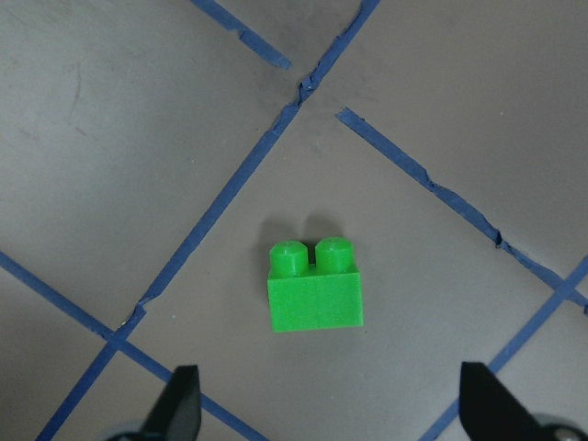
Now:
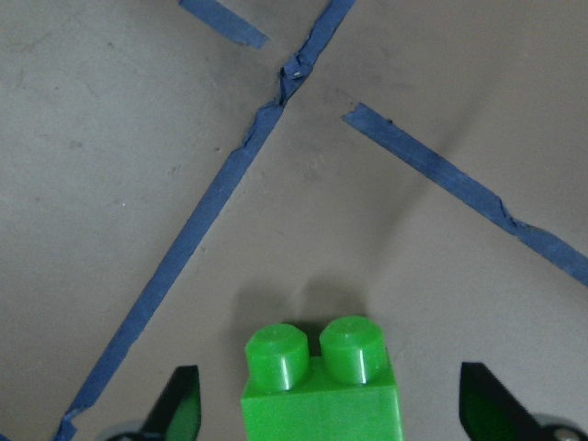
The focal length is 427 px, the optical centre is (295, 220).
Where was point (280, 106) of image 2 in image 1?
[298, 106]
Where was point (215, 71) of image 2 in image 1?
[259, 81]
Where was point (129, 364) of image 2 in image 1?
[187, 267]
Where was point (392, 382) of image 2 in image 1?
[357, 271]
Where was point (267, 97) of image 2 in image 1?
[290, 100]
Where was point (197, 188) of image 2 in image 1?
[242, 154]
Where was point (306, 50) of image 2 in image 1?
[315, 73]
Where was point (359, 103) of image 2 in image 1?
[345, 107]
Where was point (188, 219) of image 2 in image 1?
[235, 173]
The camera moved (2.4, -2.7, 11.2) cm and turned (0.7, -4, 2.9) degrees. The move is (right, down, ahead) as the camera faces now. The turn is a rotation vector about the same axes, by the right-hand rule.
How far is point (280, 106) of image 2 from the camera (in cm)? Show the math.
In image 1: (298, 106)
Lens distortion: small
With the camera's turn undone = (298, 106) rotated by (-0.7, 4, -2.9) degrees = (322, 111)
Parallax in x = 322 − 280 = 42 px
Pixels from centre = 322 − 295 = 27 px
Depth = (focal length × move right − pixels from centre × move ahead) ÷ parallax = (427 × 2.4 − 27 × 11.2) ÷ 42 = (1024.8 − 302.4) ÷ 42 = 722.4 ÷ 42 = 17.2 cm
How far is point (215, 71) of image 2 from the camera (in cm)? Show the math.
In image 1: (259, 81)
Lens distortion: small
With the camera's turn undone = (259, 81) rotated by (-0.7, 4, -2.9) degrees = (282, 89)
Parallax in x = 282 − 215 = 67 px
Pixels from centre = 282 − 295 = -13 px
Depth = (focal length × move right − pixels from centre × move ahead) ÷ parallax = (427 × 2.4 − (-13) × 11.2) ÷ 67 = (1024.8 − (-145.6)) ÷ 67 = 1170.4 ÷ 67 = 17.5 cm
